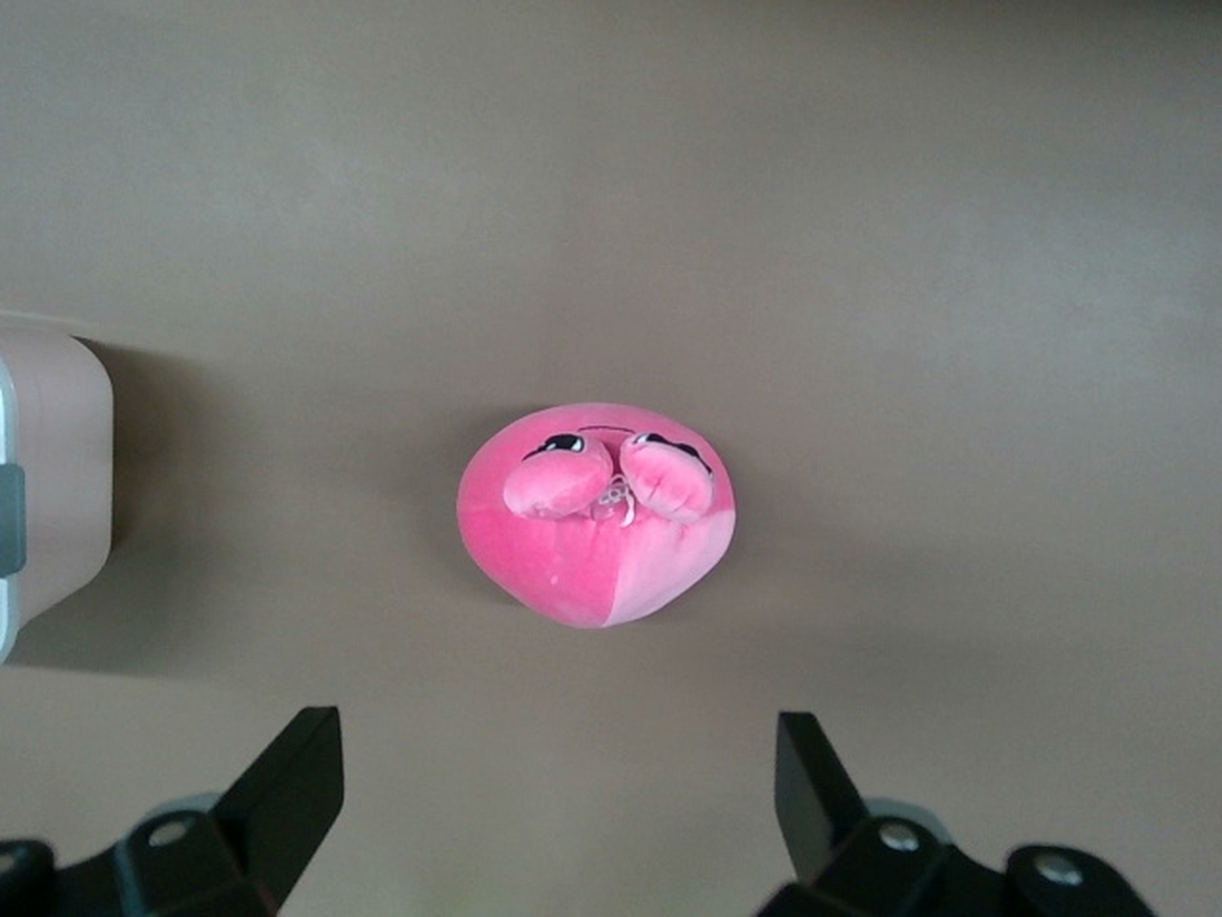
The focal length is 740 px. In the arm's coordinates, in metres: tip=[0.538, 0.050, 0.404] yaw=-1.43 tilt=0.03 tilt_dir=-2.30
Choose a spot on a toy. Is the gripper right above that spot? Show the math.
Toy: pixel (596, 518)
Where the gripper would land: (581, 506)
Gap right in the image ≈ 0.008 m
Gap up in the image ≈ -0.007 m
Image right, in the arm's axes = (cos(yaw), sin(yaw)) = (cos(-1.43), sin(-1.43)) = (0.140, -0.990)
Image up, in the arm's axes = (-sin(yaw), cos(yaw)) = (0.990, 0.140)
Move = gap right × image right + gap up × image up = 0.008 × (0.140, -0.990) + (-0.007) × (0.990, 0.140) = (-0.006, -0.009) m
Target = tip + move = (0.538, 0.050) + (-0.006, -0.009) = (0.532, 0.041) m
Length of the move = √((-0.006)² + (-0.009)²) = 0.011 m
Lined up (within 0.02 m)? 0.011 < 0.02, so yes
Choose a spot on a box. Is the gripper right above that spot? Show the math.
Box: pixel (48, 480)
Where the gripper would land: (581, 506)
Gap right in the image ≈ -0.330 m
Gap up in the image ≈ 0.010 m
Image right, in the arm's axes = (cos(yaw), sin(yaw)) = (cos(-1.43), sin(-1.43)) = (0.140, -0.990)
Image up, in the arm's axes = (-sin(yaw), cos(yaw)) = (0.990, 0.140)
Move = gap right × image right + gap up × image up = -0.330 × (0.140, -0.990) + 0.010 × (0.990, 0.140) = (-0.036, 0.328) m
Target = tip + move = (0.538, 0.050) + (-0.036, 0.328) = (0.502, 0.378) m
Length of the move = √((-0.036)² + 0.328²) = 0.330 m
Lined up (within 0.02 m)? 0.330 ≥ 0.02, so no
